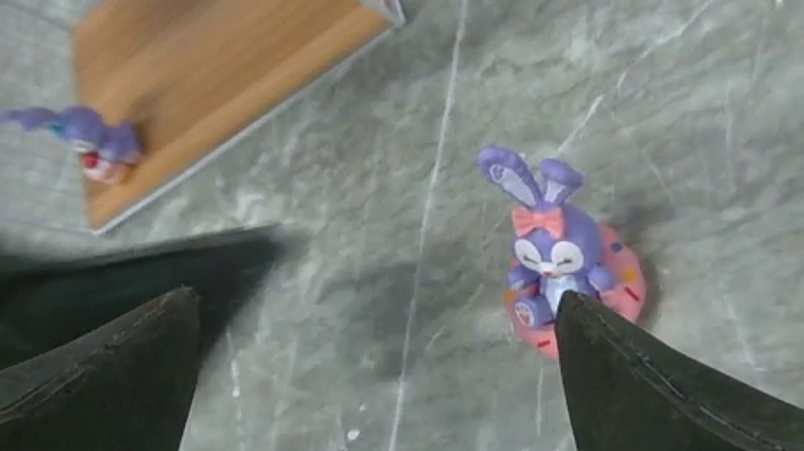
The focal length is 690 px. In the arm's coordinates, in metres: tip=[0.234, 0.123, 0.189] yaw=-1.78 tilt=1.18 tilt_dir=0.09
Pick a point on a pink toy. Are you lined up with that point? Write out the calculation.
Pink toy: at (566, 252)
Going straight down, the gripper lands at: (638, 340)
Gap right in the picture ~ -0.012 m
Gap up in the picture ~ 0.033 m
Picture right, in the arm's axes = (cos(yaw), sin(yaw)) = (cos(-1.78), sin(-1.78)) = (-0.208, -0.978)
Picture up, in the arm's axes = (-sin(yaw), cos(yaw)) = (0.978, -0.208)
Move = gap right * picture right + gap up * picture up = -0.012 * (-0.208, -0.978) + 0.033 * (0.978, -0.208) = (0.035, 0.005) m
Target = tip + move = (0.234, 0.123) + (0.035, 0.005) = (0.269, 0.128) m
Distance to move = sqrt(0.035**2 + 0.005**2) = 0.035 m
Lined up (within 0.02 m)? 0.035 >= 0.02, so no
